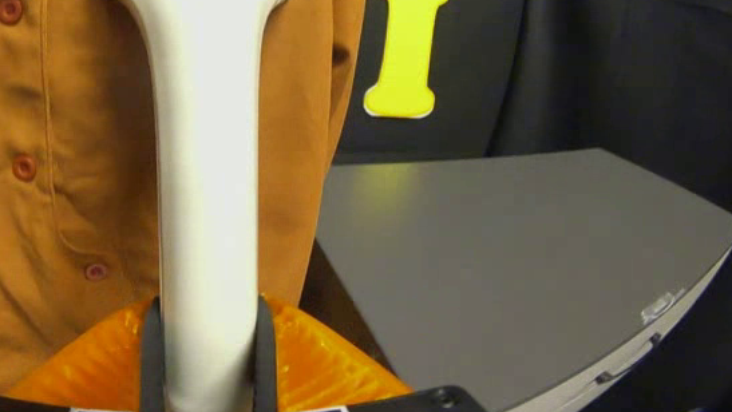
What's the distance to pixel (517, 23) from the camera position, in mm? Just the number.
908
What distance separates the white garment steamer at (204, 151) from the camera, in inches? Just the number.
4.6
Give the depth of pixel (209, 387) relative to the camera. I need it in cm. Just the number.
11.6
